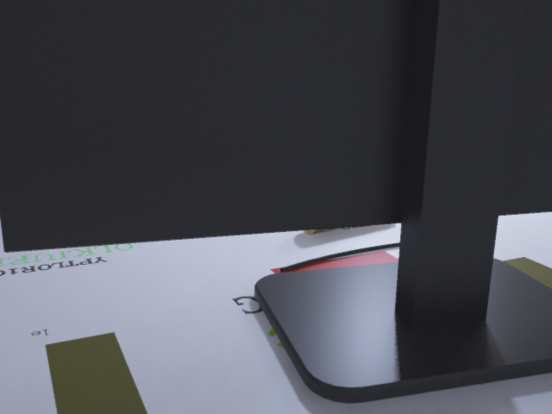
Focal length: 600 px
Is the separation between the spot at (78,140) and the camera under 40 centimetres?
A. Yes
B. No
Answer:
A
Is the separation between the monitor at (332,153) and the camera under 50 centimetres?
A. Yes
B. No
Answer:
A
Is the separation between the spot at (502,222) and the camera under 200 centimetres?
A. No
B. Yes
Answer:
B
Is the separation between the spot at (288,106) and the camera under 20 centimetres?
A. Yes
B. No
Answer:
B
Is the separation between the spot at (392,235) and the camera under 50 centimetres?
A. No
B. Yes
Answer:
A
